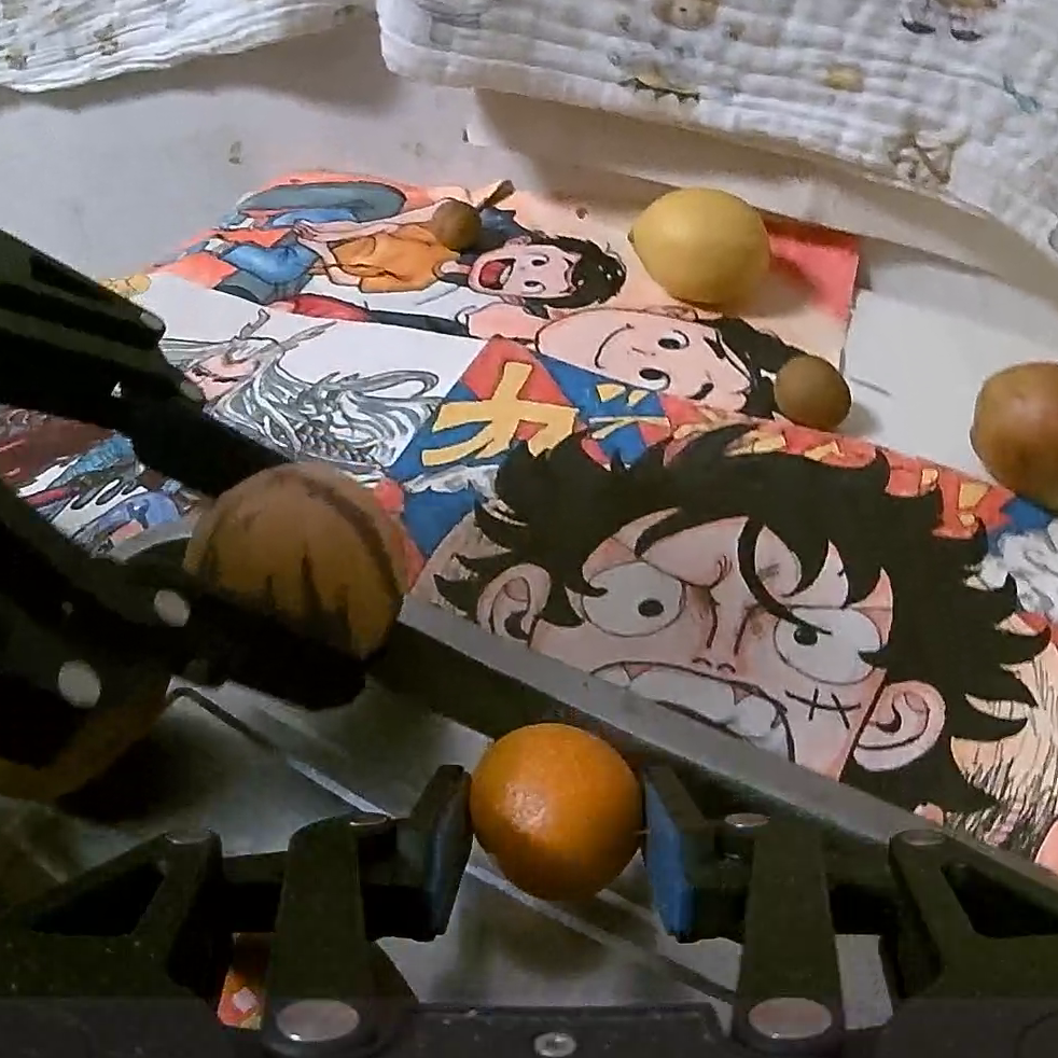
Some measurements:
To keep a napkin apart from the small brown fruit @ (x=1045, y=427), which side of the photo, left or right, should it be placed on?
left
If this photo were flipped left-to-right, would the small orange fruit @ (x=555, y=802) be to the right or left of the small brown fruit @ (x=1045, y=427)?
right
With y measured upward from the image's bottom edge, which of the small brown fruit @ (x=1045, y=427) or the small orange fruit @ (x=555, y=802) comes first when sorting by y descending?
the small brown fruit
